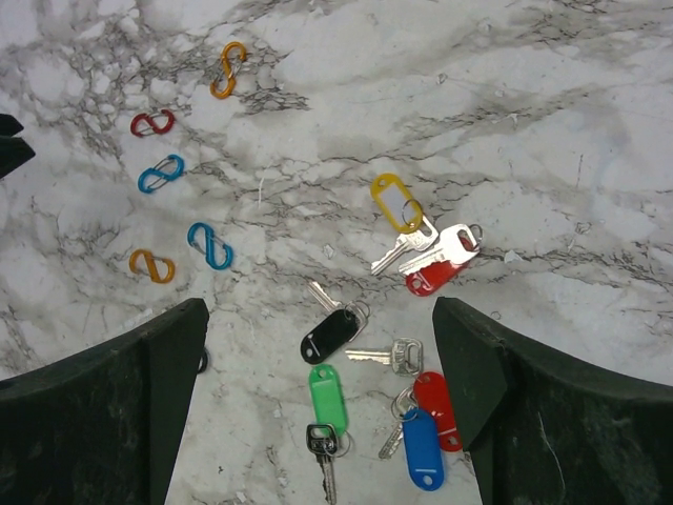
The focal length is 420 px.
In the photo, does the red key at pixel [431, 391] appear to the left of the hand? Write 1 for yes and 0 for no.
0
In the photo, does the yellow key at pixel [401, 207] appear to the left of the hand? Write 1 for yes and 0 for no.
0
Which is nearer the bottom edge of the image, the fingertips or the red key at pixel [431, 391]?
The red key at pixel [431, 391] is nearer the bottom of the image than the fingertips.
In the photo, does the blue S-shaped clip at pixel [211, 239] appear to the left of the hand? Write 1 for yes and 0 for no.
1
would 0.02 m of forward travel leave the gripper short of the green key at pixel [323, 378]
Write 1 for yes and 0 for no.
1
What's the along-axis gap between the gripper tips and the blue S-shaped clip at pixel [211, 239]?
I'd say 14.8 cm.
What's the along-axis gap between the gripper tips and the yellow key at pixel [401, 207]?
About 12.3 cm along the axis.
